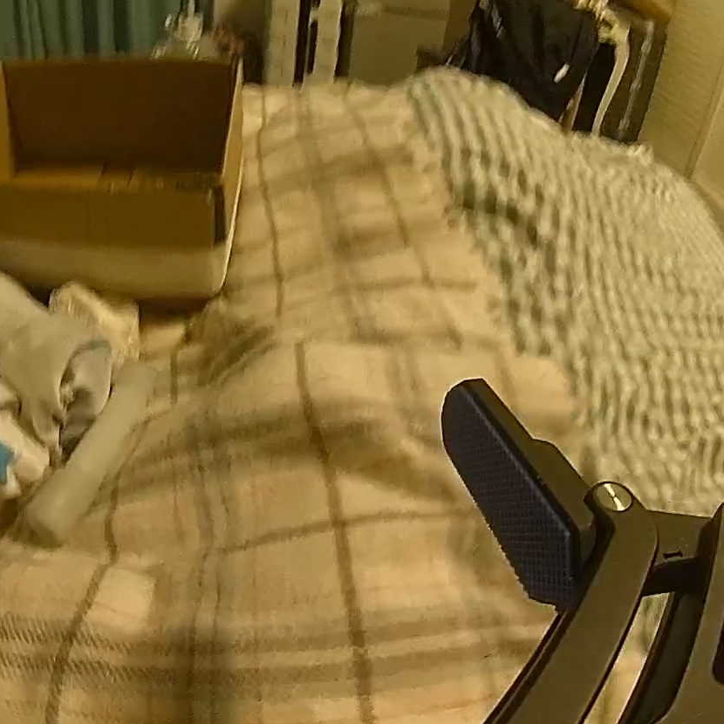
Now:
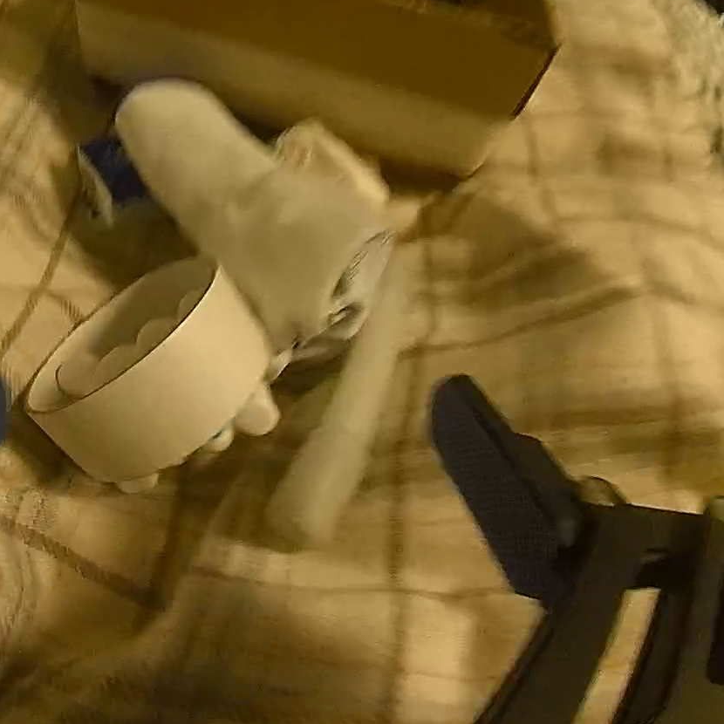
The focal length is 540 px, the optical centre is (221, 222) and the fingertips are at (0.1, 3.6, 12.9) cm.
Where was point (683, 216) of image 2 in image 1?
[403, 272]
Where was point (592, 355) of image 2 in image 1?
[236, 391]
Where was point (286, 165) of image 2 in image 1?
[55, 314]
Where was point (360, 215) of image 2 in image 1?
[82, 333]
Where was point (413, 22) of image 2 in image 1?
[112, 201]
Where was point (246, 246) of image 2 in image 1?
[17, 365]
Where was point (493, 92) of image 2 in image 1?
[191, 232]
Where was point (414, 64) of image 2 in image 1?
[126, 228]
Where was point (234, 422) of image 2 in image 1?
[14, 474]
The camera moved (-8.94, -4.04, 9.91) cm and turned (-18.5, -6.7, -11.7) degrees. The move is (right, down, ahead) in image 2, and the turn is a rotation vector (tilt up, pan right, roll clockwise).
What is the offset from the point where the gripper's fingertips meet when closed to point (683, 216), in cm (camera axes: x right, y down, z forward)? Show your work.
Same point in image 1: (403, 272)
Lens distortion: too large to triangulate
Depth by eye ~ 20.2 cm
Right of the camera ~ 23.9 cm
Down from the camera ~ -0.3 cm
From the fingertips = (right, down, depth) - fingertips = (23.9, -0.3, 20.2) - (0.1, 3.6, 12.9) = (23.8, -3.9, 7.3) cm
Would closing now pinch that exact spot? no
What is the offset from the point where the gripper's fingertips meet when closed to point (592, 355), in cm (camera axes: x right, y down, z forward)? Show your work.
Same point in image 1: (236, 391)
Lens distortion: too large to triangulate
Depth by eye ~ 13.5 cm
Right of the camera ~ 11.6 cm
Down from the camera ~ 4.1 cm
From the fingertips = (right, down, depth) - fingertips = (11.6, 4.1, 13.5) - (0.1, 3.6, 12.9) = (11.5, 0.5, 0.6) cm
Would closing now pinch that exact spot? no
